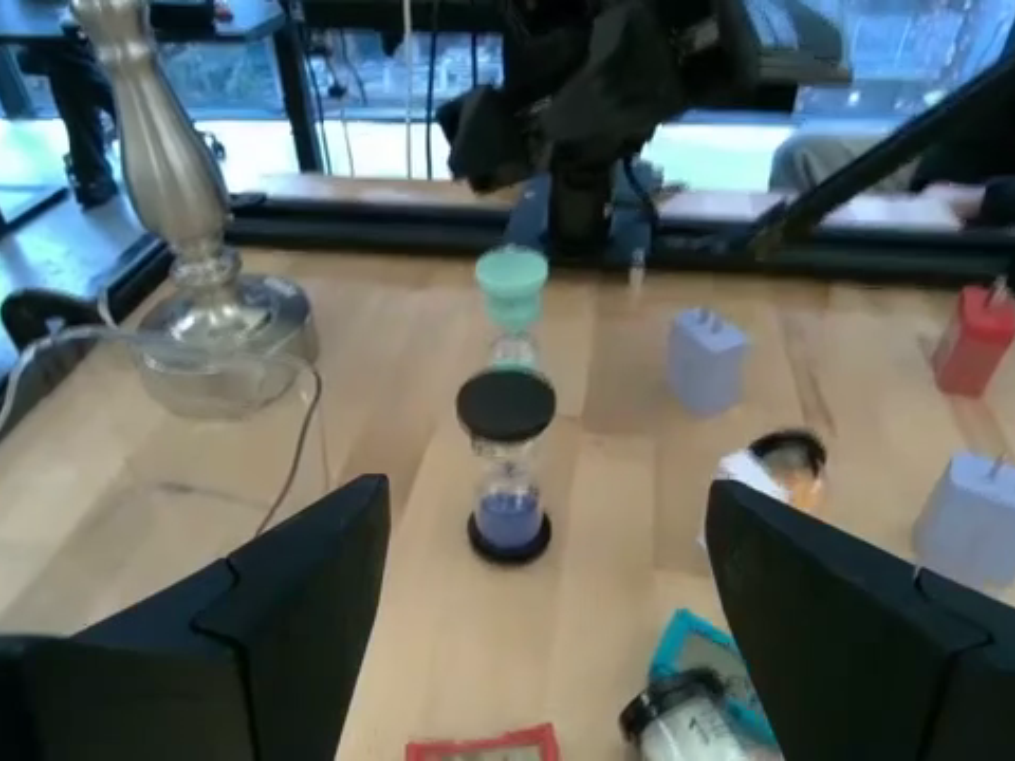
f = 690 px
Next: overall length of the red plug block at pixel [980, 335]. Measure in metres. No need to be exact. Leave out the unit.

0.07

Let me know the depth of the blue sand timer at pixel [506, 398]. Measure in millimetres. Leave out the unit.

317

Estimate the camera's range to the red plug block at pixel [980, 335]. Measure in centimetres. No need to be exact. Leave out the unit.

43

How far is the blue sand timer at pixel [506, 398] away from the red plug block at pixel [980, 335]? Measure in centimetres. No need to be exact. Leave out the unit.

32

